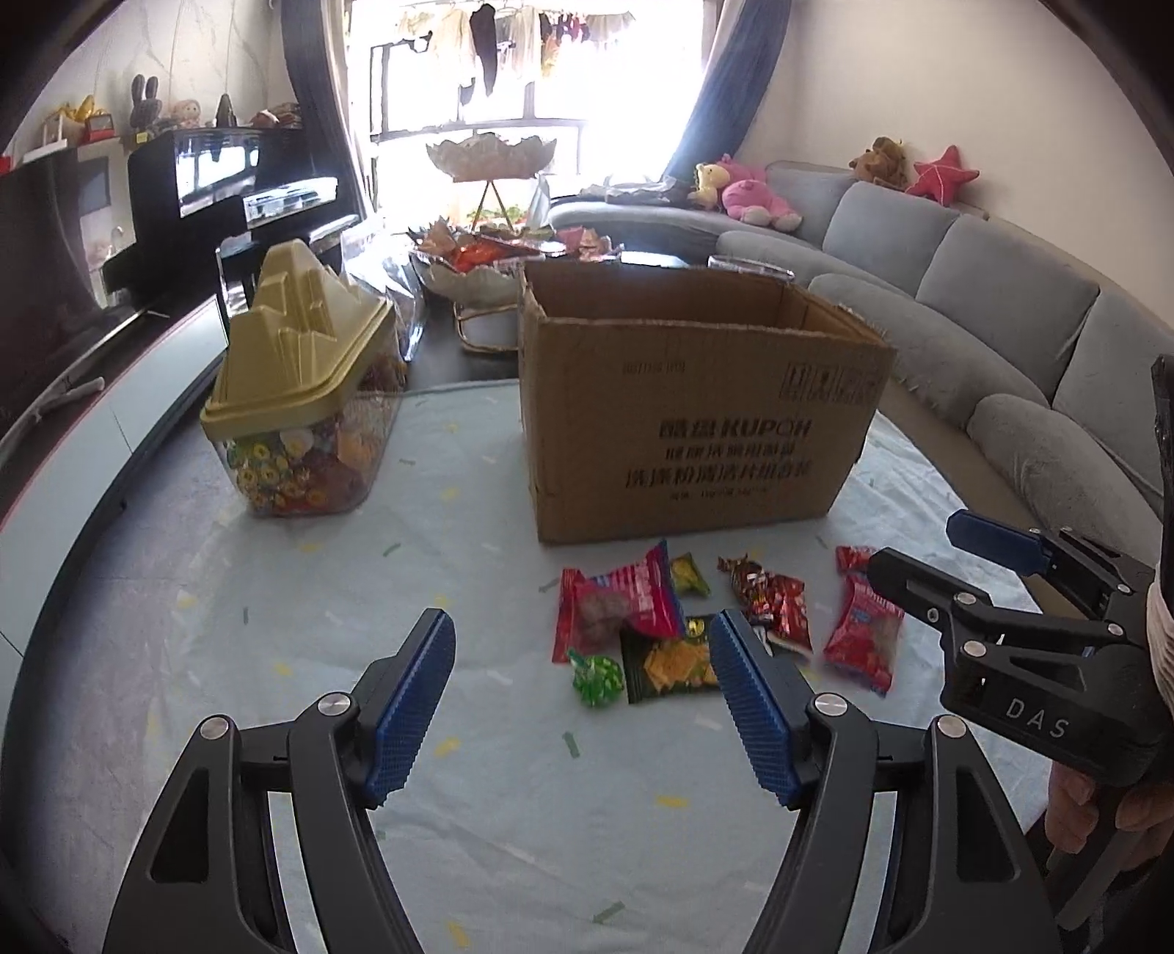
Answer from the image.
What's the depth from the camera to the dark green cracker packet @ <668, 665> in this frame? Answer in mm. 223 millimetres
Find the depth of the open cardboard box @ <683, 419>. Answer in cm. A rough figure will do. 24 centimetres
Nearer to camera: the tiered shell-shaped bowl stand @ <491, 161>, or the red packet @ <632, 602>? the red packet
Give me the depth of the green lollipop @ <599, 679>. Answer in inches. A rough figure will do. 8 inches
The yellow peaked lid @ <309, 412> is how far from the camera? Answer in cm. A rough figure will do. 25 centimetres
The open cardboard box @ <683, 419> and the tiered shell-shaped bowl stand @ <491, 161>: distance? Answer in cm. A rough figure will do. 48 centimetres
